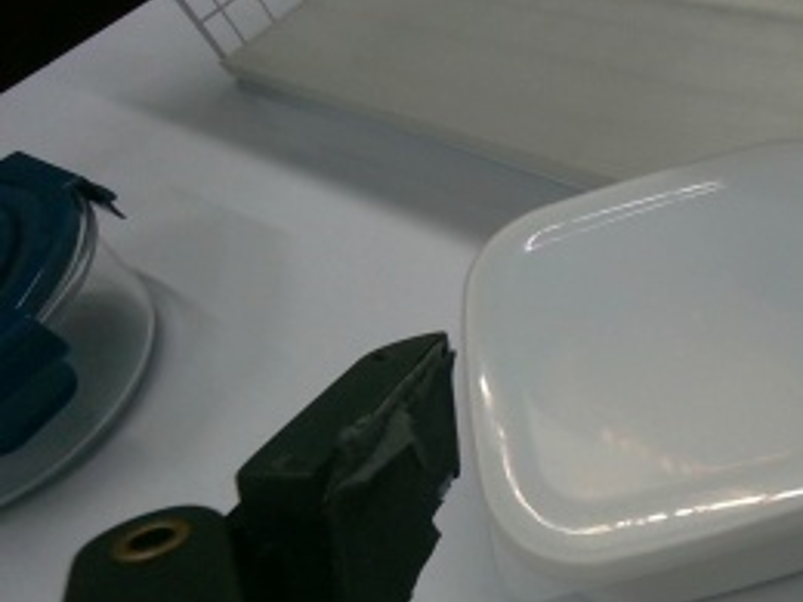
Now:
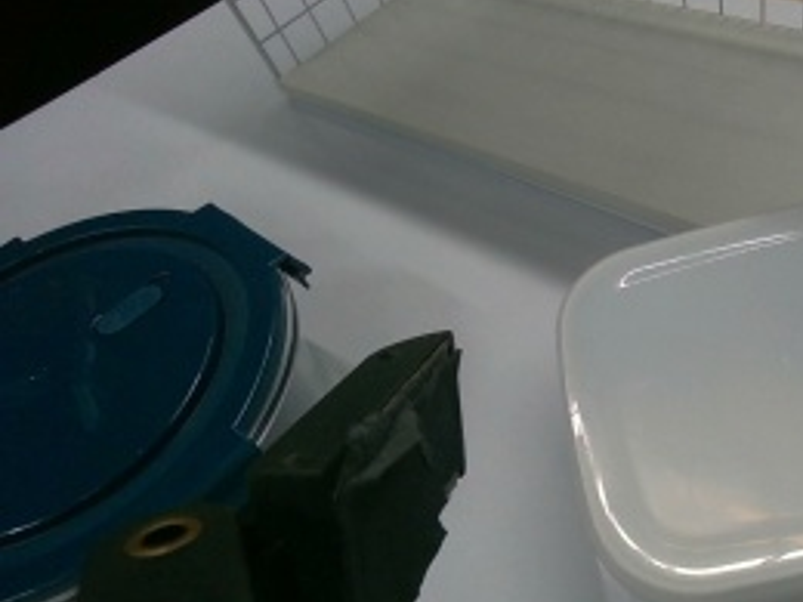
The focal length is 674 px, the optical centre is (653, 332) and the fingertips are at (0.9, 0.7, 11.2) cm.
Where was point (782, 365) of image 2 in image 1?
[701, 319]
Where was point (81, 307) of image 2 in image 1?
out of view
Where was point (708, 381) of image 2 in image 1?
[620, 339]
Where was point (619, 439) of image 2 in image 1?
[518, 403]
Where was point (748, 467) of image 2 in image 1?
[662, 424]
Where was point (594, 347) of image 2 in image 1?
[501, 310]
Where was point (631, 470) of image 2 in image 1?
[527, 434]
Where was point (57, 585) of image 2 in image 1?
out of view
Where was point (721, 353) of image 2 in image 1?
[634, 310]
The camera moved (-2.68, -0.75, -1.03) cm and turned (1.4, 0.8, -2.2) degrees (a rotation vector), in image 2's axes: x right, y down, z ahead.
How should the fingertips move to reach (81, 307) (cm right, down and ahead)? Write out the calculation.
Same point in image 1: out of view, so can't triangulate
Estimated depth ≈ 22.5 cm
Right of the camera ≈ -19.3 cm
Down from the camera ≈ -0.9 cm
Offset = (right, down, depth) − fingertips = (-19.3, -0.9, 22.5) − (0.9, 0.7, 11.2) = (-20.2, -1.6, 11.3) cm
Between the fingers? no
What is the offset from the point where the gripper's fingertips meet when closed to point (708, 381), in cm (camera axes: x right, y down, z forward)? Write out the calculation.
Same point in image 1: (620, 339)
Lens distortion: small
Corrected for the turn = (620, 339) rotated by (-1.4, -0.8, 2.2) degrees = (610, 354)
Shift in x = 610 − 708 = -98 px
Pixels from centre = 610 − 653 = -43 px
Depth = (focal length × move right − pixels from centre × move ahead) / shift = (674 × (-2.68) − (-43) × (-1.03)) / (-98) = (-1806.32 − 44.29) / (-98) = -1850.61 / (-98) = 18.9 cm
Right of the camera = (x − centre x) × depth / focal length = (708 − 653) × 18.9 / 674 = 1.5 cm
Down from the camera = (y − centre y) × depth / focal length = (381 − 332) × 18.9 / 674 = 1.4 cm
Offset = (right, down, depth) − fingertips = (1.5, 1.4, 18.9) − (0.9, 0.7, 11.2) = (0.6, 0.7, 7.7) cm
Between the fingers? no
